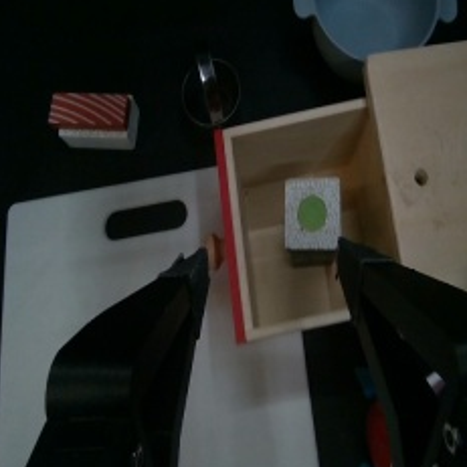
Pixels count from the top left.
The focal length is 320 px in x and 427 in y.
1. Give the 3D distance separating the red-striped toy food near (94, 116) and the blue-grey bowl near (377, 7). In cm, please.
30.8 cm
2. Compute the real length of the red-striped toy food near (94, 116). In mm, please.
80 mm
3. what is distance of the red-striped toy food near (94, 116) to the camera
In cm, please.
29.7 cm
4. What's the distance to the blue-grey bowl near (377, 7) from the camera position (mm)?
345 mm
